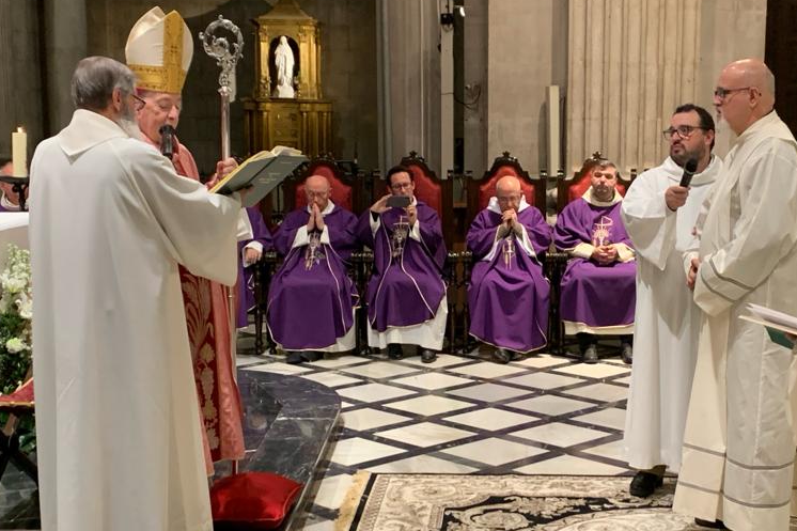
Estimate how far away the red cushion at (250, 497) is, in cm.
414.5
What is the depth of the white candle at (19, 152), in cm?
480.1
